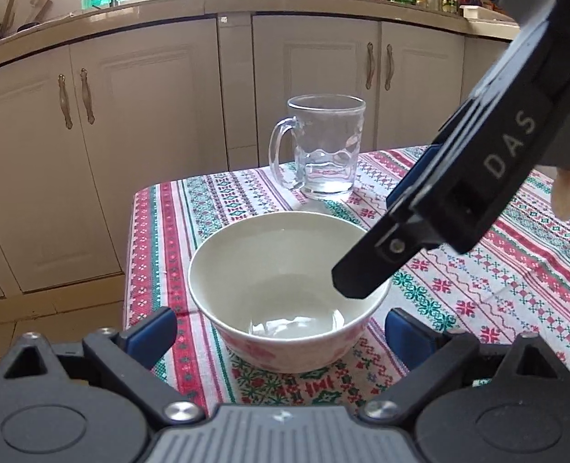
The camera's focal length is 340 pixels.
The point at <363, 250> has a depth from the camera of 12.5 cm.
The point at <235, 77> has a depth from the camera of 79.9 cm.
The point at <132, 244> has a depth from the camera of 29.3 cm.
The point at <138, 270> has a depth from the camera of 26.1 cm.
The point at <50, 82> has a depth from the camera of 62.5 cm.
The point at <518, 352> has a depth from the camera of 7.2 cm.
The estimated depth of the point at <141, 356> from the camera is 10.7 cm.
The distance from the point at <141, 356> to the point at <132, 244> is 20.9 cm.
